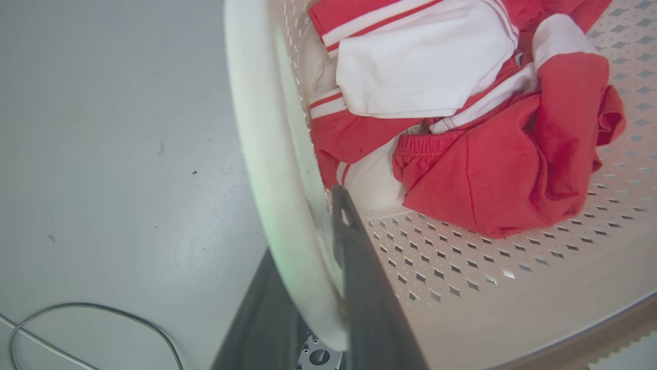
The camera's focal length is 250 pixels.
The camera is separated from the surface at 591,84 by 19cm.
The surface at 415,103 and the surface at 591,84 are 14cm apart.
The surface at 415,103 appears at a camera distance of 22cm.
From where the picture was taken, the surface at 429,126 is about 25cm away.
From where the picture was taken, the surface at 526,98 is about 21cm away.
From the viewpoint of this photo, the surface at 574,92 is 19cm away.
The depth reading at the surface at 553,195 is 21cm.
